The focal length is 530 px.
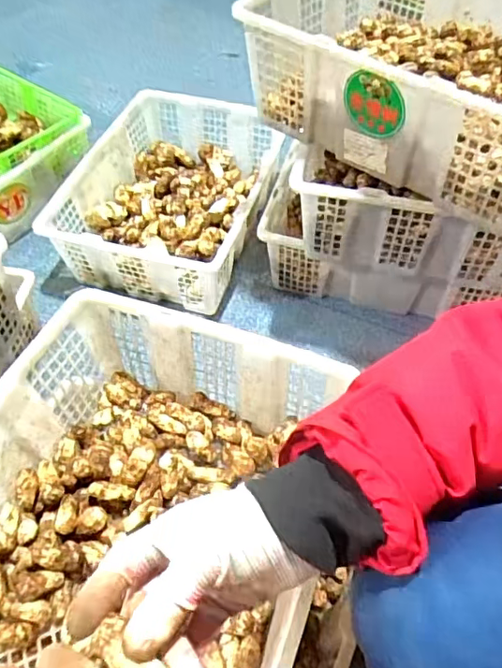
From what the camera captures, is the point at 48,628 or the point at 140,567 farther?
the point at 48,628

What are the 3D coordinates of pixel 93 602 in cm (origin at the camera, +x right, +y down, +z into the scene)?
(-8.8, 15.0, 29.9)

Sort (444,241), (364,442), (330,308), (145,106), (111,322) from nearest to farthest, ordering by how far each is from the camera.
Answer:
(364,442) < (111,322) < (444,241) < (330,308) < (145,106)

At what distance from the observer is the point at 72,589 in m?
0.560

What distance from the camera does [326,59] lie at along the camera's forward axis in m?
0.634

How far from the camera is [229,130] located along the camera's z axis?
46.44 inches

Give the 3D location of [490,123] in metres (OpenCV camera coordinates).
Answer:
(0.256, -0.225, 0.571)

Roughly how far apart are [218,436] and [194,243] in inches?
19.35

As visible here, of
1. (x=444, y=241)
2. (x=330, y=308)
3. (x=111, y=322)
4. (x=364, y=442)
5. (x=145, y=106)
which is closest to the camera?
(x=364, y=442)

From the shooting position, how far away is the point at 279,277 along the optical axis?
3.319ft

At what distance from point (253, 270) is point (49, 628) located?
2.302 ft

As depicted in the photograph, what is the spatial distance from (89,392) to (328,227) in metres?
0.414

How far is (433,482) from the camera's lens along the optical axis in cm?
31.7

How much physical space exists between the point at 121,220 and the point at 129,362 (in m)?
0.474

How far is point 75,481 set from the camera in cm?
59.4

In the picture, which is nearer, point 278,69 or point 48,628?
point 48,628

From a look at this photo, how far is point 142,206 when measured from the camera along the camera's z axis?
109.2 cm

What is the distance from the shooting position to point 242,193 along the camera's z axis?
3.753ft

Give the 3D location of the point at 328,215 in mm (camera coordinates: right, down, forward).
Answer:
(113, -173, 777)

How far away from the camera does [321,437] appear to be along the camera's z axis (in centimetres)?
30.9

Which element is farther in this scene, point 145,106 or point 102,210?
point 145,106

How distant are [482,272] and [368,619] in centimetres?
60.0

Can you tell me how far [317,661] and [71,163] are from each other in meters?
0.982
